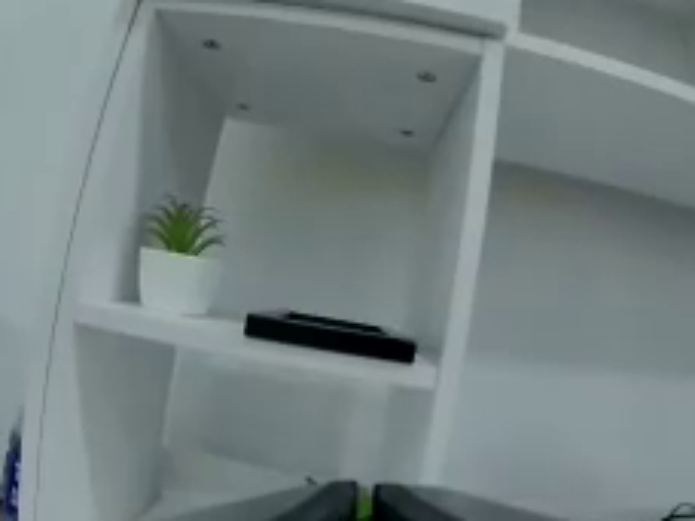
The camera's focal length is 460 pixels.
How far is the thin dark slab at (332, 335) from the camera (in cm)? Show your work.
Real span ≈ 11.3 cm
Endpoints: (244, 321), (416, 349)
Span in pixels = √((416 - 244)² + (349 - 321)²) = 174 px
Distance from the camera = focal length · real span / span in pixels = 460 · 11.3 / 174 = 29.9 cm
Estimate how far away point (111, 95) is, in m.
0.305
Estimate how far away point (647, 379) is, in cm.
58.9
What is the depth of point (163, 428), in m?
0.494
